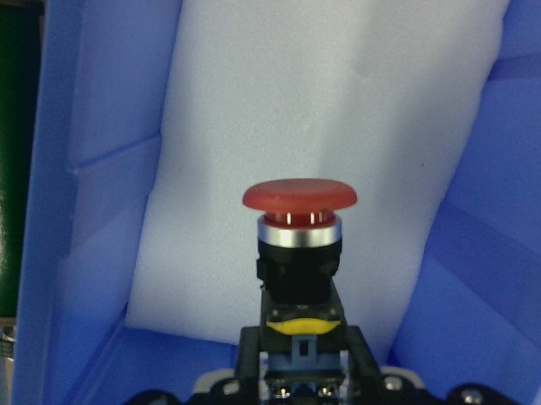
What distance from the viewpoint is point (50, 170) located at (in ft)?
0.409

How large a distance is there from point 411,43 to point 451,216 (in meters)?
0.100

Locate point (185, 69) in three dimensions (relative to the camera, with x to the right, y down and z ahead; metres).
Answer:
(-0.046, -0.073, 0.222)

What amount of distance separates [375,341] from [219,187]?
0.146 m

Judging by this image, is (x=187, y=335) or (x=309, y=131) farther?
(x=187, y=335)

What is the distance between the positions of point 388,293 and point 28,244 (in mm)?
208

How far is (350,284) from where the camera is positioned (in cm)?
25.9

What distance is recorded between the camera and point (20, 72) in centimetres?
18.3

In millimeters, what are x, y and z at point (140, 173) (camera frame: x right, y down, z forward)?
(-65, -14, 202)

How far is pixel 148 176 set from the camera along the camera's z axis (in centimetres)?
21.9

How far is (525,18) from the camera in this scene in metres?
0.207

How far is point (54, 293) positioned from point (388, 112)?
189 millimetres

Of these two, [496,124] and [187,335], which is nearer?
[496,124]

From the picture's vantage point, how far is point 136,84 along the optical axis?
0.562 feet

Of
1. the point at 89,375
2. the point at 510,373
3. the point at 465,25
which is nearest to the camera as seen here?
the point at 510,373

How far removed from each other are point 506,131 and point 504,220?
4.7 centimetres

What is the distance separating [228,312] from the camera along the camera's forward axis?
260 millimetres

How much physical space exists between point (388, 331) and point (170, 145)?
0.603 ft

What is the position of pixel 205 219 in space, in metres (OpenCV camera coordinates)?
(-0.039, 0.010, 0.244)

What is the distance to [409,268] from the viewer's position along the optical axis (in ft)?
0.844

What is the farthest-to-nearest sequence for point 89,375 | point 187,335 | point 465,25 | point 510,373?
point 187,335, point 465,25, point 89,375, point 510,373

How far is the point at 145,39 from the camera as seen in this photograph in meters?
0.171

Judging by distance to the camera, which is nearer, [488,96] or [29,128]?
[29,128]
